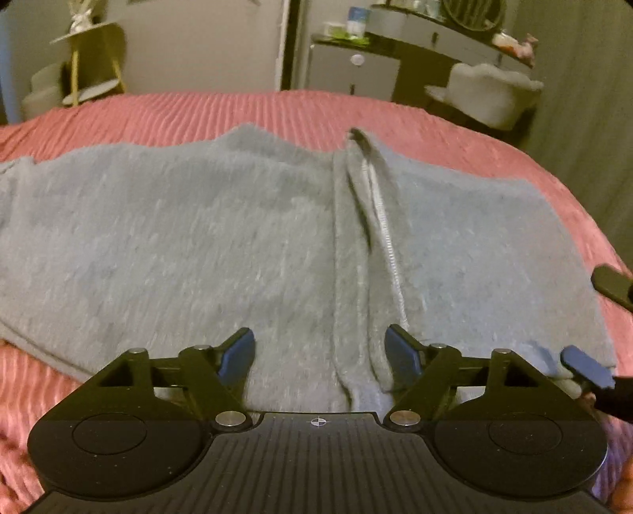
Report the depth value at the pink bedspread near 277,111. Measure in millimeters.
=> 392 millimeters
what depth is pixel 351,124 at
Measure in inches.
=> 15.4 inches
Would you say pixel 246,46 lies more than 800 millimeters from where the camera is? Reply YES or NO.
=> YES
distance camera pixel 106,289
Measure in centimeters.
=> 16.1 centimeters
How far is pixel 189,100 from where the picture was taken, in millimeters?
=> 396 millimeters
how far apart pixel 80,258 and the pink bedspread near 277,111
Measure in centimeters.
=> 33.4 centimeters
